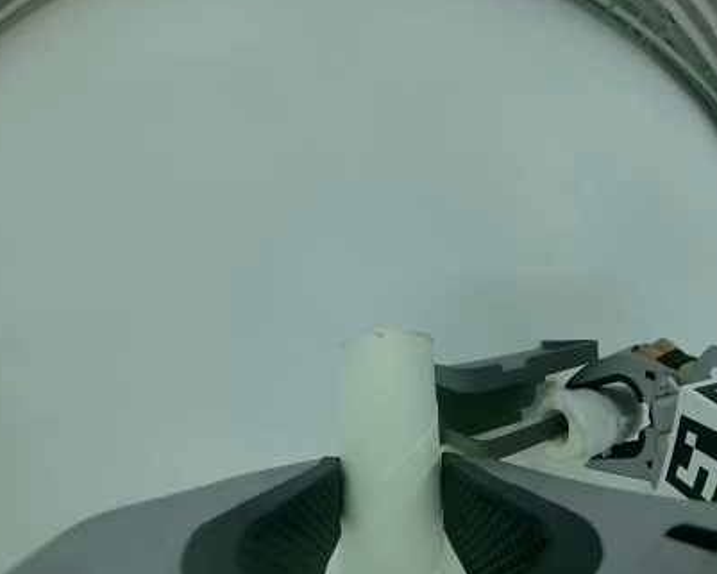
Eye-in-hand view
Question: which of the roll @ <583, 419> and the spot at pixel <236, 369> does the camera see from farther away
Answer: The spot at pixel <236, 369>.

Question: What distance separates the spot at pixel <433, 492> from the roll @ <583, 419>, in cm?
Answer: 18.7 cm.

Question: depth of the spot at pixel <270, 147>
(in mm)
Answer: 302 mm.

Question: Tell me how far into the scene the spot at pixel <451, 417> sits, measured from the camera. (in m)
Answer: 0.254 m.

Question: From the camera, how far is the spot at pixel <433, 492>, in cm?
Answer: 9.0 cm.

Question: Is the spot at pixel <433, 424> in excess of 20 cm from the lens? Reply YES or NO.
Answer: NO.

